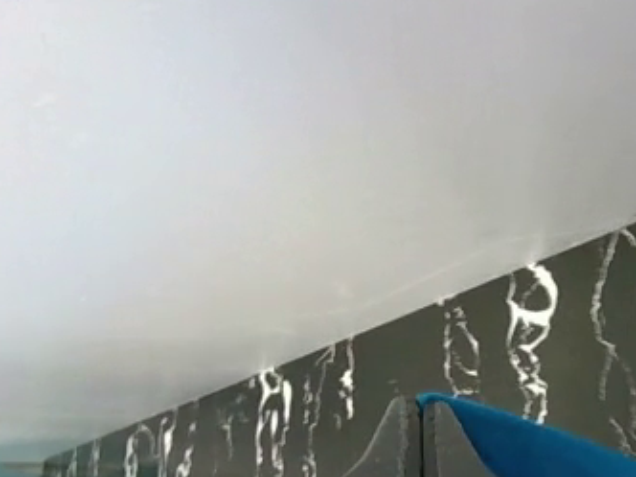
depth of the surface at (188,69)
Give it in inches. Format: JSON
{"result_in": 7.7}

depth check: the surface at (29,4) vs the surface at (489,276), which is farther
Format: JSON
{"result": "surface at (489,276)"}

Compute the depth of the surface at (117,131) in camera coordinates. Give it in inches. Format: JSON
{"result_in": 8.7}

